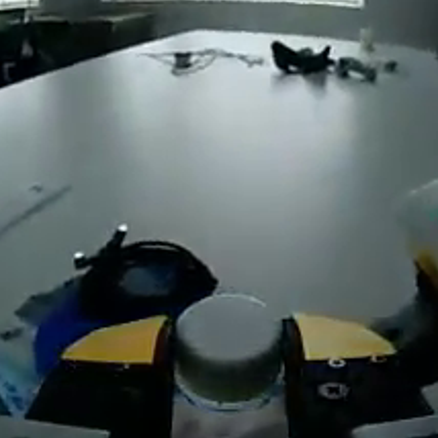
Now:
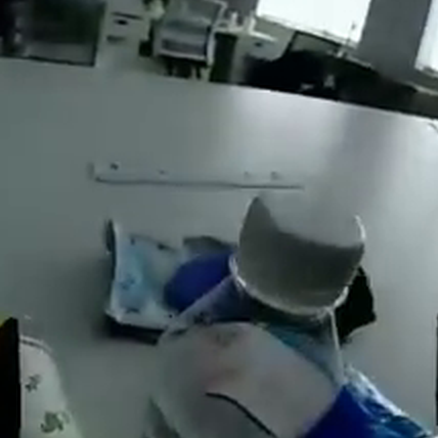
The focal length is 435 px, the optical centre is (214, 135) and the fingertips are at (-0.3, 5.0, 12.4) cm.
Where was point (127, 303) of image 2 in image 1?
[27, 411]
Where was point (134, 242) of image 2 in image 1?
out of view
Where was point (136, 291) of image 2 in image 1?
[22, 392]
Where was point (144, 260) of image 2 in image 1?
[4, 359]
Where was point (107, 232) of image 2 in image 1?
out of view
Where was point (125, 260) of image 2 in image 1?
out of view
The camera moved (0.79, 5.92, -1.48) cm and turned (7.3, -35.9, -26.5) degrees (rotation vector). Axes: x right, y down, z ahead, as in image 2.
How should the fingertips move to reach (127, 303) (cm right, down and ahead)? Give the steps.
Same point in image 1: (27, 411)
Lens distortion: too large to triangulate
Depth by eye ≈ 27.8 cm
Right of the camera ≈ -6.0 cm
Down from the camera ≈ 11.6 cm
Offset = (right, down, depth) - fingertips = (-6.0, 11.6, 27.8) - (-0.3, 5.0, 12.4) = (-5.7, 6.6, 15.4) cm
Between the fingers? no
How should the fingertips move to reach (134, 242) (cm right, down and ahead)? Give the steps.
Same point in image 1: out of view, so can't triangulate
Depth by eye ≈ 34.5 cm
Right of the camera ≈ -6.6 cm
Down from the camera ≈ 8.8 cm
Offset = (right, down, depth) - fingertips = (-6.6, 8.8, 34.5) - (-0.3, 5.0, 12.4) = (-6.3, 3.8, 22.1) cm
Between the fingers? no
